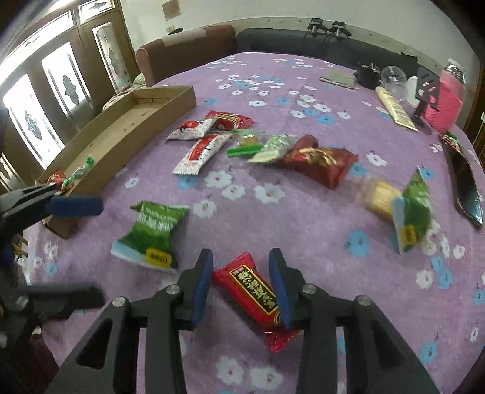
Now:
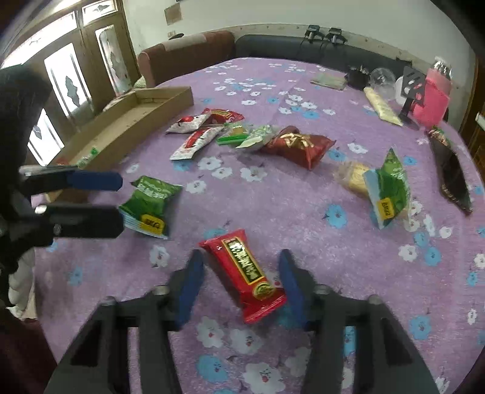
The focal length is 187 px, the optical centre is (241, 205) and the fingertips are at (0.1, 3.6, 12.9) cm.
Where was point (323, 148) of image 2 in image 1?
[346, 165]
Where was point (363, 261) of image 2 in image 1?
[383, 293]
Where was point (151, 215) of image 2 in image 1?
[157, 249]
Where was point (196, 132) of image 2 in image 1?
[201, 141]
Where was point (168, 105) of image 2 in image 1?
[169, 107]
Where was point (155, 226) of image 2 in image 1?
[162, 260]
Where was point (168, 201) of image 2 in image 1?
[174, 227]
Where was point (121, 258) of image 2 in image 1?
[128, 288]
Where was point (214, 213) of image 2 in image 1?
[227, 242]
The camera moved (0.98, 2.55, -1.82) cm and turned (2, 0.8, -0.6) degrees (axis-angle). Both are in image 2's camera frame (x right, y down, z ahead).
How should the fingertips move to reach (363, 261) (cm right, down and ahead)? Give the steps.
In image 1: (383, 293)
Lens distortion: too large to triangulate
Estimated depth ≈ 11.1 cm
Right of the camera ≈ 9.0 cm
Down from the camera ≈ 4.1 cm
Offset = (right, down, depth) - fingertips = (9.0, 4.1, 11.1) - (0.1, 3.6, 12.9) = (8.9, 0.5, -1.8) cm
Between the fingers? no
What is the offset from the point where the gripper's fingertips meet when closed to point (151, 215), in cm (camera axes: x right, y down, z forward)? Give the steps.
In image 1: (157, 249)
Lens distortion: too large to triangulate
Estimated depth ≈ 13.1 cm
Right of the camera ≈ -6.9 cm
Down from the camera ≈ 0.8 cm
Offset = (right, down, depth) - fingertips = (-6.9, 0.8, 13.1) - (0.1, 3.6, 12.9) = (-7.0, -2.8, 0.2) cm
Between the fingers? no
